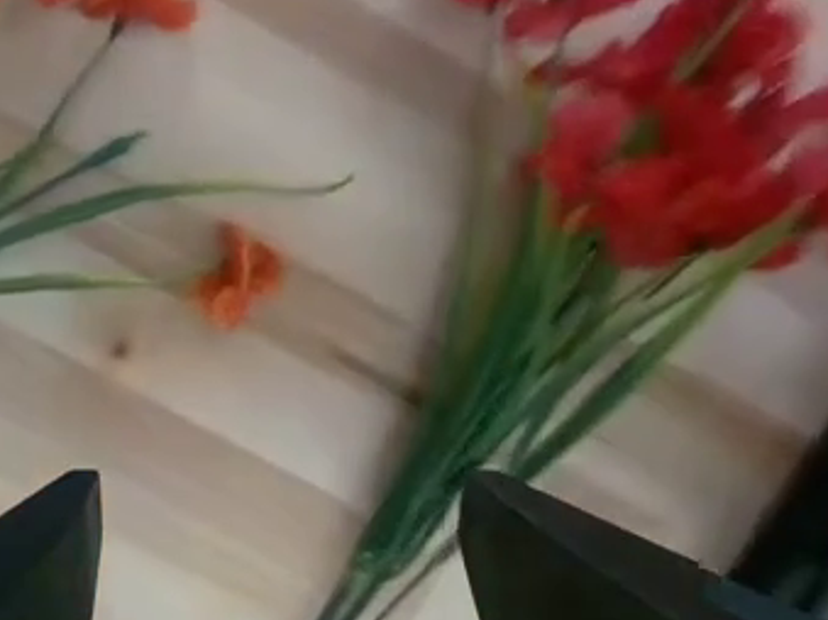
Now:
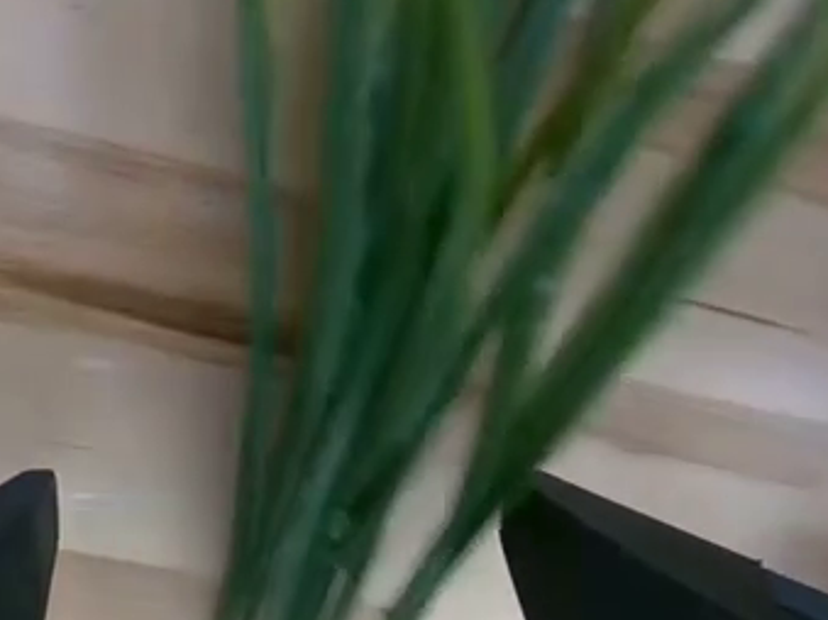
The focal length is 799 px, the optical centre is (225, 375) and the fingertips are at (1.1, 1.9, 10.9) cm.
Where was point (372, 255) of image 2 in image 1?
[489, 379]
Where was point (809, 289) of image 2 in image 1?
[632, 439]
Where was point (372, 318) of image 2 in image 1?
[478, 408]
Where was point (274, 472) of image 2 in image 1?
[407, 465]
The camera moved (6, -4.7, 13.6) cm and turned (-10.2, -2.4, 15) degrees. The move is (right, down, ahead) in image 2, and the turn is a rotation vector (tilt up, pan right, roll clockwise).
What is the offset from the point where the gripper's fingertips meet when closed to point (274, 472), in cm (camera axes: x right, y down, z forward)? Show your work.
Match in image 1: (407, 465)
Lens distortion: small
Without the rotation = (407, 465) rotated by (10.2, 2.4, -15) degrees = (441, 269)
Shift in y = 269 − 472 = -203 px
Pixels from centre = 269 − 375 = -106 px
Depth = (focal length × move down − pixels from centre × move ahead) / shift = (799 × (-4.7) − (-106) × 13.6) / (-203) = (-3755.3 − (-1441.6)) / (-203) = -2313.7 / (-203) = 11.4 cm
Right of the camera = (x − centre x) × depth / focal length = (274 − 225) × 11.4 / 799 = 0.7 cm
Down from the camera = (y − centre y) × depth / focal length = (472 − 375) × 11.4 / 799 = 1.4 cm
Offset = (right, down, depth) − fingertips = (0.7, 1.4, 11.4) − (1.1, 1.9, 10.9) = (-0.4, -0.5, 0.5) cm
If I closed now, would that point be between the fingertips? maybe
